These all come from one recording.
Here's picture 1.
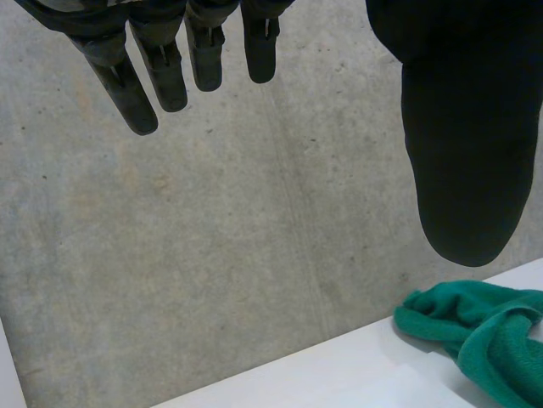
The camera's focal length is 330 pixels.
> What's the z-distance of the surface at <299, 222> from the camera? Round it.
71 cm
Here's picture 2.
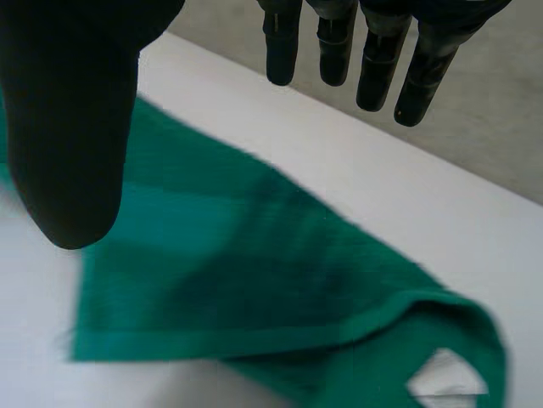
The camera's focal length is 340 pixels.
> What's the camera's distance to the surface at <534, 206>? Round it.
55 cm
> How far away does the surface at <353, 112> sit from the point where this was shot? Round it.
65 cm
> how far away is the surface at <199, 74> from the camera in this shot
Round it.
60 cm
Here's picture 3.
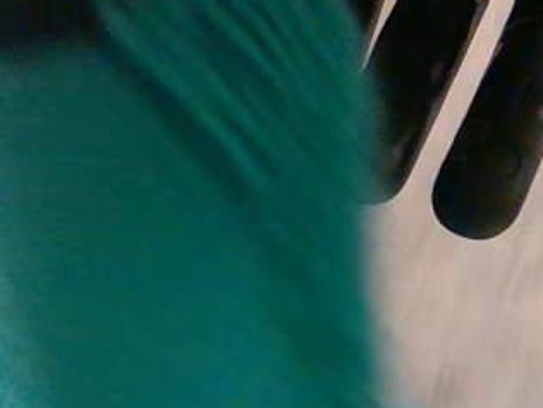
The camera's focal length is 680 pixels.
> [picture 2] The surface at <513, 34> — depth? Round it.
49 cm
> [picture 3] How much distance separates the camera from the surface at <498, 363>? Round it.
52 cm
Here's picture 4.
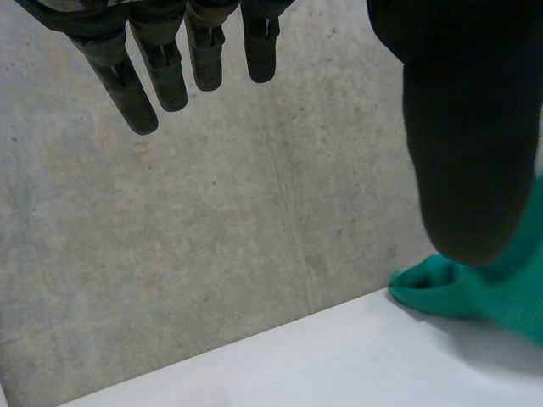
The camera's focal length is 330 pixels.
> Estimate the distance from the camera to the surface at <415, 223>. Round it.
77 cm
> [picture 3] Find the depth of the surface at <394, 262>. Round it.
56 cm
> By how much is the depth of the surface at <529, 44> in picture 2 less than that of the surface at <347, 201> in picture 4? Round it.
23 cm
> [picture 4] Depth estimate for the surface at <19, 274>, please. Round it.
57 cm
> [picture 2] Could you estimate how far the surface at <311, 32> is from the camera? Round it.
63 cm
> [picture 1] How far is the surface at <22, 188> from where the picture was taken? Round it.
59 cm
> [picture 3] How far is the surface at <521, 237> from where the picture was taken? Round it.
52 cm
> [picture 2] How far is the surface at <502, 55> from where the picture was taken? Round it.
51 cm
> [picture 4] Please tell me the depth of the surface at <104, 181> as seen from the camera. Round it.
60 cm
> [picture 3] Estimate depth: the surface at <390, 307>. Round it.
56 cm
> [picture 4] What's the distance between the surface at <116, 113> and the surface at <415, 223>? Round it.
67 cm
